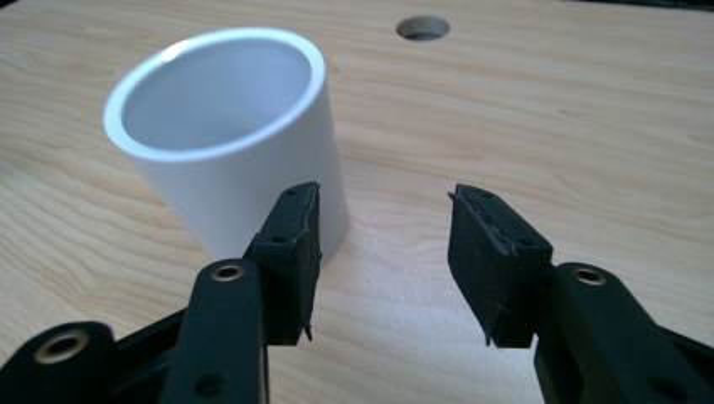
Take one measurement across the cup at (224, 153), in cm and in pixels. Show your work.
True span ~ 7.4 cm
Endpoints: (138, 166), (333, 137)
Apparent span = sqrt((333 - 138)**2 + (166 - 137)**2) = 197 px
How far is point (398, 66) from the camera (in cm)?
30.3
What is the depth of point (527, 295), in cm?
7.6
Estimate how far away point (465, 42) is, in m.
0.316
